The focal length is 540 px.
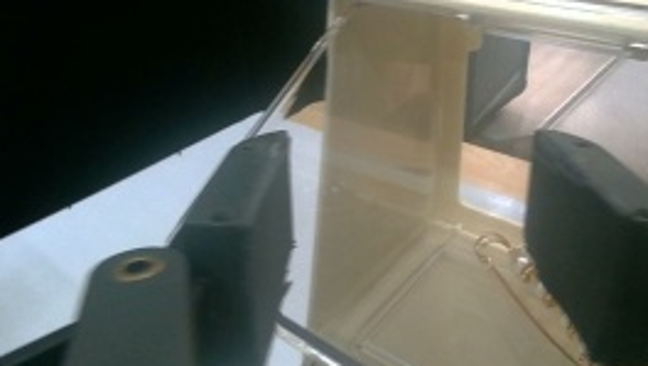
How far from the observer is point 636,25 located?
0.110 m

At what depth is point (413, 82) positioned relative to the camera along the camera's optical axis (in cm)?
20.7

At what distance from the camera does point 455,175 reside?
24.4 cm

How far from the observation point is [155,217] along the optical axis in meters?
0.506

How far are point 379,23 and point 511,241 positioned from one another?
120 mm

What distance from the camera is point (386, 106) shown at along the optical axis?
199 mm

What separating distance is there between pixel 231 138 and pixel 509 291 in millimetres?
460

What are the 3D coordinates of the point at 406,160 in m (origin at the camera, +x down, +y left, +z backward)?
(-0.009, -0.035, -0.222)

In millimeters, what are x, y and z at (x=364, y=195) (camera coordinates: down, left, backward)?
(5, -16, -206)

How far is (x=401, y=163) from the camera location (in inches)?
8.65

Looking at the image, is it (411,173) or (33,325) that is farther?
(33,325)

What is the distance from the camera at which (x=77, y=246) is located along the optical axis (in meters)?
0.481

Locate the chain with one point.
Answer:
(538, 298)

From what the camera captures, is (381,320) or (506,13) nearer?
(506,13)

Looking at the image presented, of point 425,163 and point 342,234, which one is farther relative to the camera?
point 425,163

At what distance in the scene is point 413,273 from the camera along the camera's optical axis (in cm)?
23.2

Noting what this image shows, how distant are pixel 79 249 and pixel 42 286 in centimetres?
4.5

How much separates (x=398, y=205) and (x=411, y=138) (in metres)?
0.030
